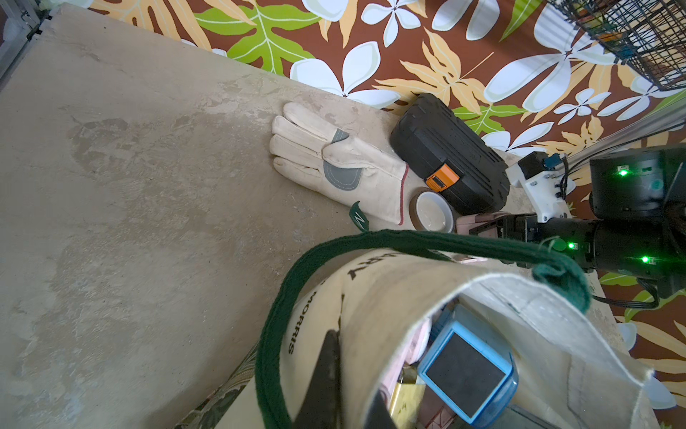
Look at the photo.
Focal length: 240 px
What is the longest dimension of the pale work glove at pixel (332, 163)? Answer in a sentence.
Answer: My estimate is 24.5 cm.
How much distance lies between the pale work glove at pixel (332, 163) and the blue sharpener at pixel (468, 370), point to point? Answer in a sentence.
Answer: It's about 30.0 cm.
The pale work glove at pixel (332, 163) and the blue sharpener at pixel (468, 370): which is further from the camera? Tell me briefly.
Answer: Probably the pale work glove.
